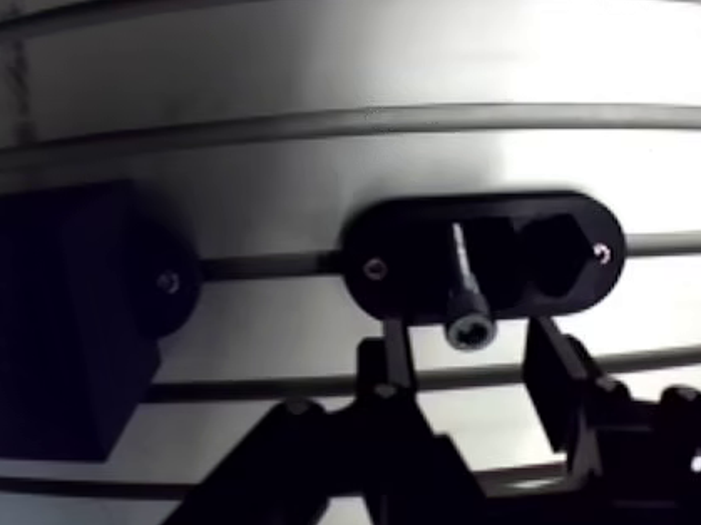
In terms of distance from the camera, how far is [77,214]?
0.175 meters

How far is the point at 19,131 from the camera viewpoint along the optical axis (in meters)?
0.217

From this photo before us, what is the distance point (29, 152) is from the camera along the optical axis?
22.4cm

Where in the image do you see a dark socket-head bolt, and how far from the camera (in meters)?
(462,281), 0.196 meters

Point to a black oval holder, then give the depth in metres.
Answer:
(566, 266), 0.195 metres

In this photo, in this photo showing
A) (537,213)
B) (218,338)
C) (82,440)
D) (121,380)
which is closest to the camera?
(82,440)

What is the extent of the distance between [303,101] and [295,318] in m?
0.080

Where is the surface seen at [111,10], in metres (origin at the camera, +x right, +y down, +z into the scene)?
(-0.088, -0.093, 0.213)

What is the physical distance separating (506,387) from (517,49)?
130mm

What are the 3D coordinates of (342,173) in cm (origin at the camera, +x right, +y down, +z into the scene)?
(-0.3, -3.1, 22.5)

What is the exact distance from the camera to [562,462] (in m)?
0.260

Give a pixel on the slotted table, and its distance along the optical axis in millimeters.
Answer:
(318, 79), 215 millimeters

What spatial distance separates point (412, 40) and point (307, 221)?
7.4 cm

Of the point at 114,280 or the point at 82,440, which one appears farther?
the point at 114,280

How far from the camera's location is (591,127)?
22.0 cm

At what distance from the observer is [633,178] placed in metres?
0.224

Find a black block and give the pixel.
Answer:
[10, 336]

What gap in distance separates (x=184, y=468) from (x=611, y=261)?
0.192 meters

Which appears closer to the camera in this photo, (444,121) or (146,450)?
(444,121)

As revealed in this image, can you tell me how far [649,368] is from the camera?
0.251 metres

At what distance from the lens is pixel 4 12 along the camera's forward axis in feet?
0.671
